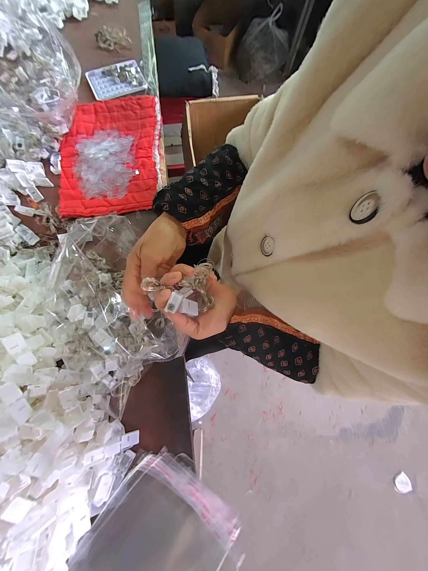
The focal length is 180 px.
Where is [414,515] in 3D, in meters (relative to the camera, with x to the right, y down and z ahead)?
(1.077, 1.236, 0.975)

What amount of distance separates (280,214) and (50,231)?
0.444m

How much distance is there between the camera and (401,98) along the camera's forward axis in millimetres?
108

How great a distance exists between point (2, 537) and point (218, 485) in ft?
3.368

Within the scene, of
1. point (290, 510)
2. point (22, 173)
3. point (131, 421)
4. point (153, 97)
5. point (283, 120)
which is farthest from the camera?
point (290, 510)

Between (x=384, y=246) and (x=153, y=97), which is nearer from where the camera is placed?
(x=384, y=246)

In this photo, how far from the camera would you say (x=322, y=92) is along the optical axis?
0.167 m

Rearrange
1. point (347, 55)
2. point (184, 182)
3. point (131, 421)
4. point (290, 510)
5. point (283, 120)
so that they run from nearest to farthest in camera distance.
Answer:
point (347, 55)
point (283, 120)
point (184, 182)
point (131, 421)
point (290, 510)

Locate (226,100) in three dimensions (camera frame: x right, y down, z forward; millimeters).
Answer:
(52, -767, 753)

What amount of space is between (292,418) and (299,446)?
0.147 m

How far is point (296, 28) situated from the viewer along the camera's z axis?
1.250 metres

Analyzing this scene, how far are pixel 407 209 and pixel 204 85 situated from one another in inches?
41.15

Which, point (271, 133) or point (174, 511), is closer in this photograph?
point (271, 133)

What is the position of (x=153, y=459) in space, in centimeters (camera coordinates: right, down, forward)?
(-10.0, 28.8, 30.1)

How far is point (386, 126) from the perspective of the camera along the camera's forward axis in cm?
11.4

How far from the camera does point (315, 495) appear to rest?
0.977 m

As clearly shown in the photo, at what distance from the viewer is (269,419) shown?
98.5 cm

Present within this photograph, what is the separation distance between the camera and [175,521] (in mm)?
285

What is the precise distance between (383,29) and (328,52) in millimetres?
35

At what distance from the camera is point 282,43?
1292 mm

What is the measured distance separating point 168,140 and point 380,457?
2.379 meters

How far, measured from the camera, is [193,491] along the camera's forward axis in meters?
0.299
